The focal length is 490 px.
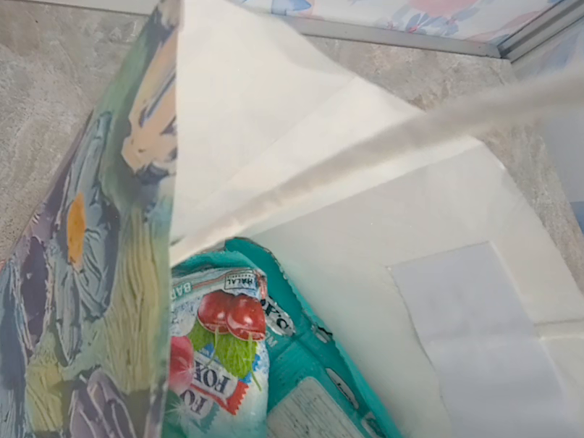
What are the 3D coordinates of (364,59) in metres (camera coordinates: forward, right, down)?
(0.653, 0.078, -0.181)

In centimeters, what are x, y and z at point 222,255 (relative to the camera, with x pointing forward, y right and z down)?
(22.8, -3.4, 1.7)

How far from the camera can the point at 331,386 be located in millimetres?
241

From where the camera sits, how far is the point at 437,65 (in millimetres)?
747

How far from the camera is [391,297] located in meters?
0.234

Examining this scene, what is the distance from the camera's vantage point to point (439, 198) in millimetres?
205

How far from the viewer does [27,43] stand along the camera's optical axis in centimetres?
37.1

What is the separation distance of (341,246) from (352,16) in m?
0.517

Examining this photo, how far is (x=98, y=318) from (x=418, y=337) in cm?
16.9

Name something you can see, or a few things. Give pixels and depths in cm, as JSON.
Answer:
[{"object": "pastel flower-print paper bag", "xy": [69, 323], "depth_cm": 11.0}]

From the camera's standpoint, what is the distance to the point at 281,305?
243 mm

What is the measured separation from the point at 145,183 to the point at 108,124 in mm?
26

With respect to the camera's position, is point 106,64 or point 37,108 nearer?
point 37,108

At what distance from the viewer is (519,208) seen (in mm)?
214

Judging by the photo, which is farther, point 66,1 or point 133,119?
point 66,1

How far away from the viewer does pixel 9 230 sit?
31.4 centimetres

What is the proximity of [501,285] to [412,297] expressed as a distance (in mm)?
33

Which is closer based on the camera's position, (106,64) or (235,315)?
(235,315)
